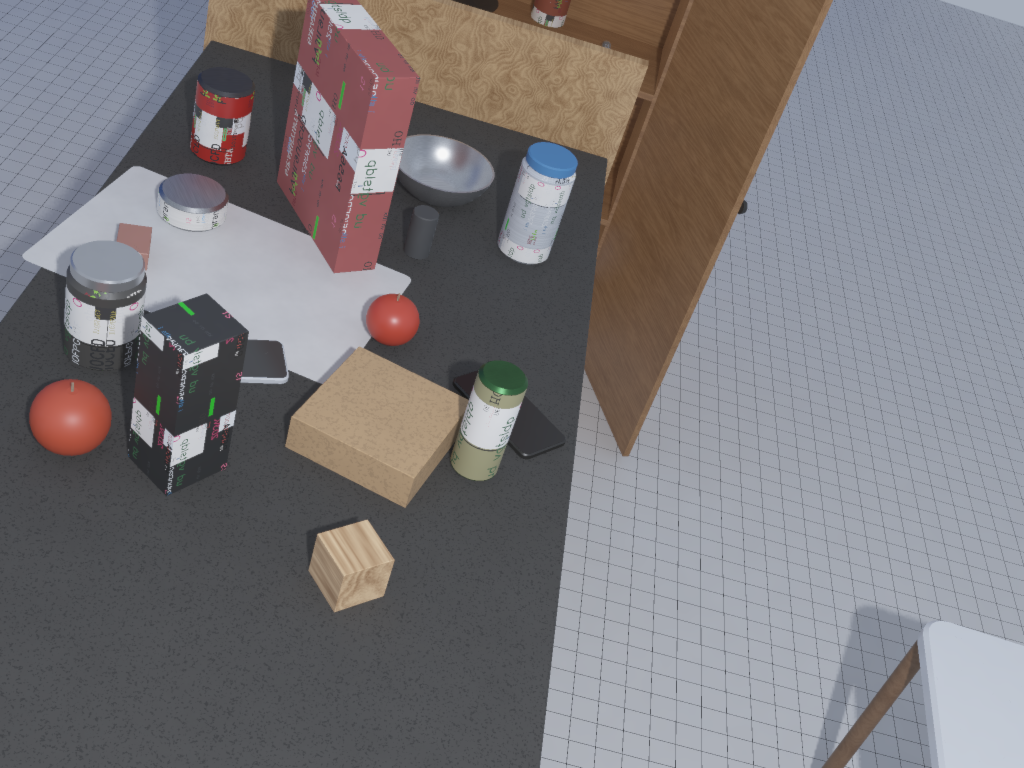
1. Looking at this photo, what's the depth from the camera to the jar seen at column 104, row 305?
1.27 metres
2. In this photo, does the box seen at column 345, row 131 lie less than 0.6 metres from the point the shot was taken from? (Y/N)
N
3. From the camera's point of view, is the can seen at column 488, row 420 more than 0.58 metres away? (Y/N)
Y
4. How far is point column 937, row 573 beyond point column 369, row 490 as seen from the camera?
1.36 metres
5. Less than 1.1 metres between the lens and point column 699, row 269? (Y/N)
N
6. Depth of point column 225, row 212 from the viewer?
1.57 metres
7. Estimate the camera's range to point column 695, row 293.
2.40 metres
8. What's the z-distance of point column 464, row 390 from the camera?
1.45 metres
